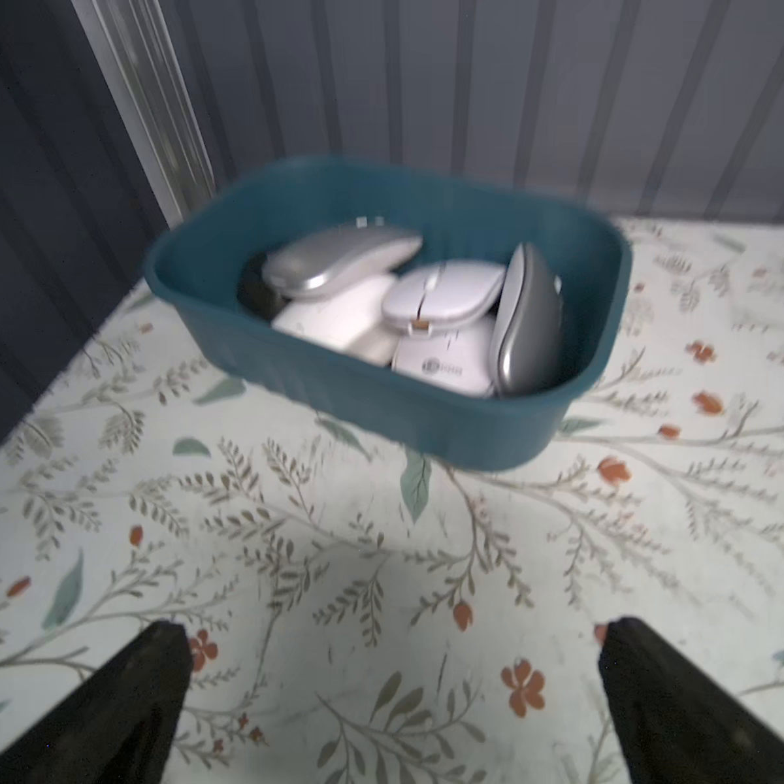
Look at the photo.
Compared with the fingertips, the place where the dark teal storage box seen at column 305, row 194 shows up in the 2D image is higher.
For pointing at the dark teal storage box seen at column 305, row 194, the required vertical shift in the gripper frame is up.
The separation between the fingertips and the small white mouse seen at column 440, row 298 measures 0.16m.
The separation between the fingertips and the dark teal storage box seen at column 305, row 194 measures 0.30m.
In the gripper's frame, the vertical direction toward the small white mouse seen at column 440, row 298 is up.
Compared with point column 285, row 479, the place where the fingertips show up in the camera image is lower.
